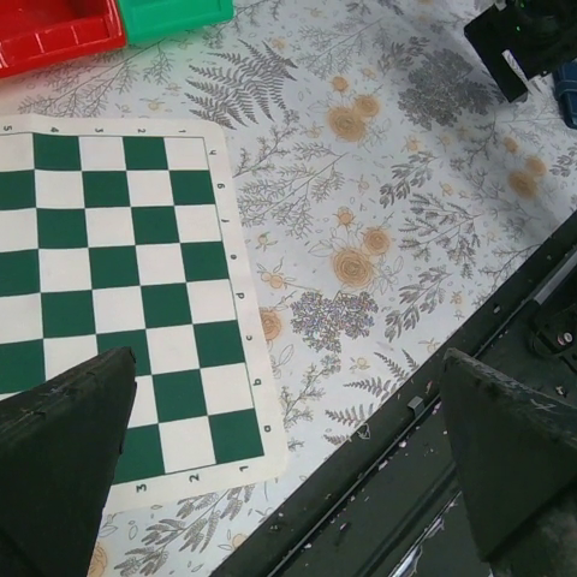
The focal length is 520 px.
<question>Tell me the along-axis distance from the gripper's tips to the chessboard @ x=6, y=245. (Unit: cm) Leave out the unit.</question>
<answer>20.2</answer>
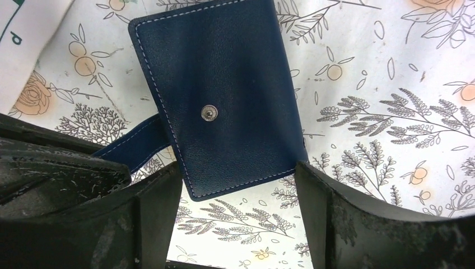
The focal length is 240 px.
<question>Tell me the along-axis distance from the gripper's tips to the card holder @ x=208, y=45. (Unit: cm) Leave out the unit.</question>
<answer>3.0</answer>
